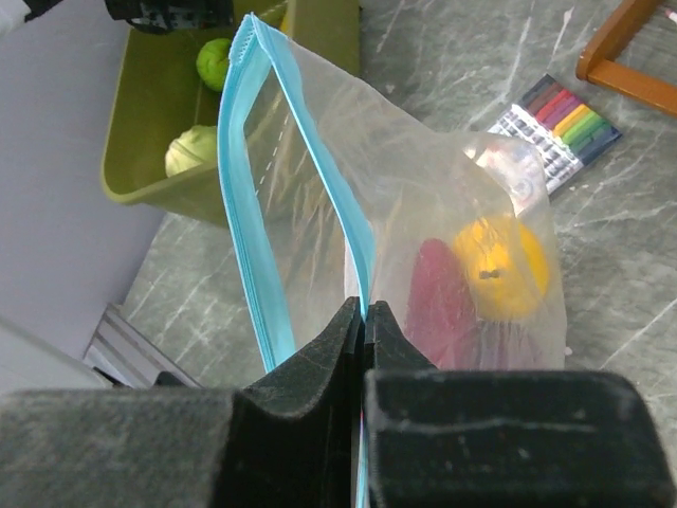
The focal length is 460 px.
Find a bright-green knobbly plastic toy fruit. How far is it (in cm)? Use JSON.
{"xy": [213, 62], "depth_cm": 61.5}
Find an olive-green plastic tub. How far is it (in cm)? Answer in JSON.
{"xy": [166, 103], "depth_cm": 60.5}
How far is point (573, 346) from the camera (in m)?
0.38
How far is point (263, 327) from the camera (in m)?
0.16
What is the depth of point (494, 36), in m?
0.50
